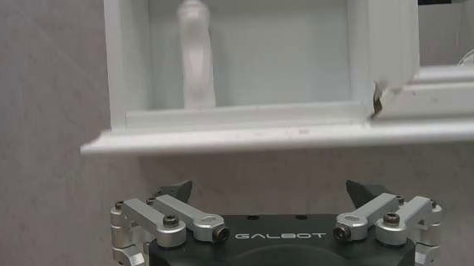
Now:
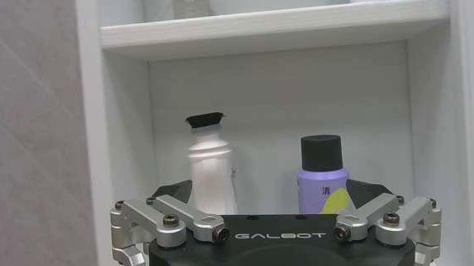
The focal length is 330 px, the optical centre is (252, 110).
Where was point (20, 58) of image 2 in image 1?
out of view
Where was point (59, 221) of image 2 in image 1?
[69, 89]
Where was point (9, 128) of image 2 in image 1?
[30, 14]
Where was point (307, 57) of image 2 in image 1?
out of view
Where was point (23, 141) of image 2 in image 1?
[42, 25]
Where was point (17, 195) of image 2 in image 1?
[35, 69]
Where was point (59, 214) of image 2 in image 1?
[69, 84]
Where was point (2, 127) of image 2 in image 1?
[24, 13]
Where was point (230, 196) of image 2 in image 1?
[208, 42]
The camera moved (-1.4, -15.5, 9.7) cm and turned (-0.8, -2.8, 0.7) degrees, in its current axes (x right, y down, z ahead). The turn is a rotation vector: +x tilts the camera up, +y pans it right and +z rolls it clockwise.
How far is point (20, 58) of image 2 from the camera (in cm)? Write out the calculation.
Match in image 1: out of view, so can't triangulate
Estimated depth ≈ 36.1 cm
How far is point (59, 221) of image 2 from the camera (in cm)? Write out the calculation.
Match in image 1: (69, 89)
Lens distortion: small
With the camera's turn undone = (69, 89) rotated by (0.8, 2.8, -0.7) degrees = (89, 87)
Disparity in y = 87 − 221 = -134 px
Pixels from centre = 87 − 110 = -23 px
Depth = (focal length × move down − pixels from centre × move ahead) ÷ disparity = (330 × (-15.5) − (-23) × 9.7) ÷ (-134) = (-5115 − (-223.1)) ÷ (-134) = -4891.9 ÷ (-134) = 36.5 cm
